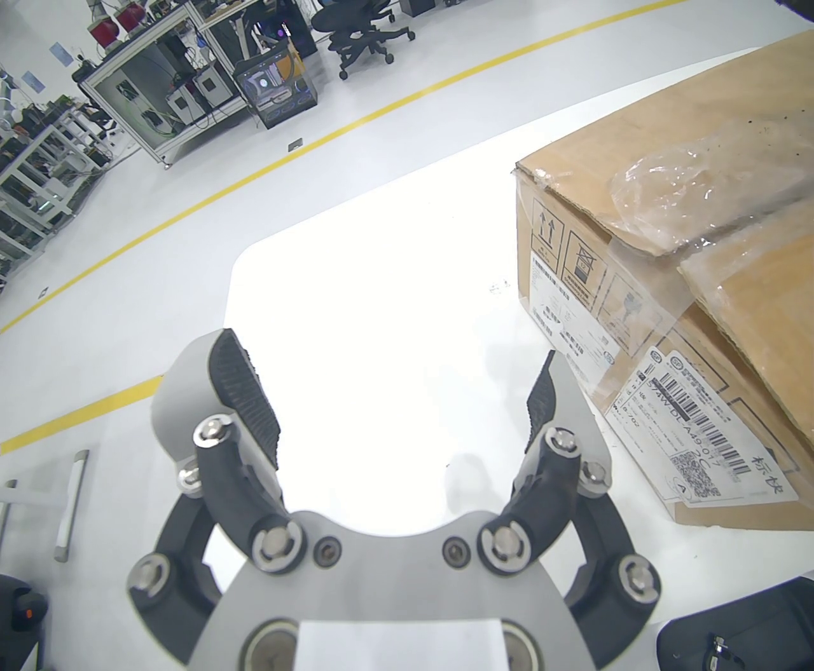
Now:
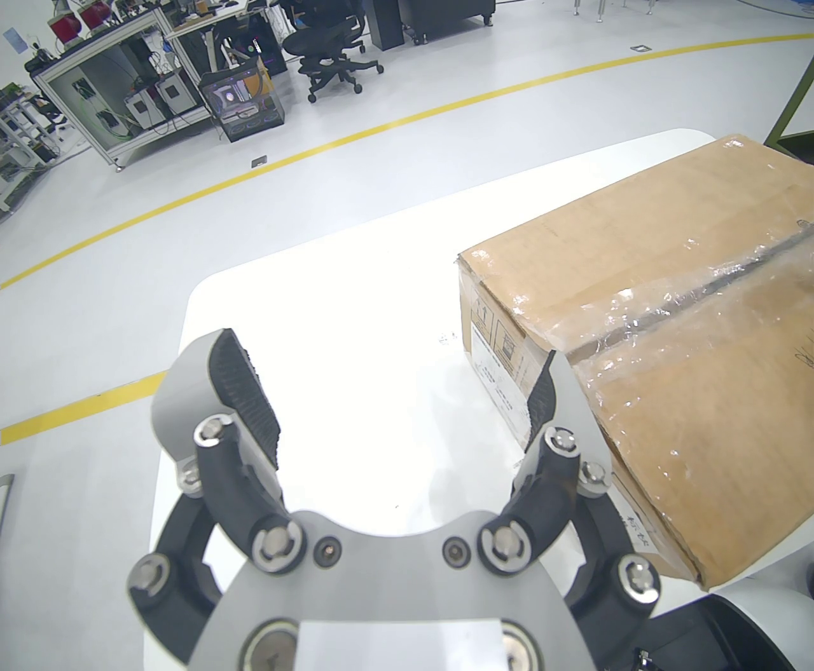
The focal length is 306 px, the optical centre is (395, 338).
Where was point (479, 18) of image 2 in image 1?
out of view
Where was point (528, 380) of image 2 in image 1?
[611, 303]
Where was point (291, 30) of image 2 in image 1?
[318, 8]
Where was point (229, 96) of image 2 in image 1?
[262, 83]
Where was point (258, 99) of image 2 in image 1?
[291, 82]
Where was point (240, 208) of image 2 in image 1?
[279, 192]
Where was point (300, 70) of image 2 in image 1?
[330, 47]
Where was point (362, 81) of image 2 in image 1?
[394, 50]
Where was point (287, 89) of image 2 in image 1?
[318, 69]
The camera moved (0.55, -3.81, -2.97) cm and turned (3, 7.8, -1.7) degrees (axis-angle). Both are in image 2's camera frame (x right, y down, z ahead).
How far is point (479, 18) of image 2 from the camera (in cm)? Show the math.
Match in image 1: out of view, so can't triangulate
Depth by eye ≈ 284.2 cm
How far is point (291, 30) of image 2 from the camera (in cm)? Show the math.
Match in image 1: (318, 8)
Lens distortion: too large to triangulate
Depth by eye ≈ 288.8 cm
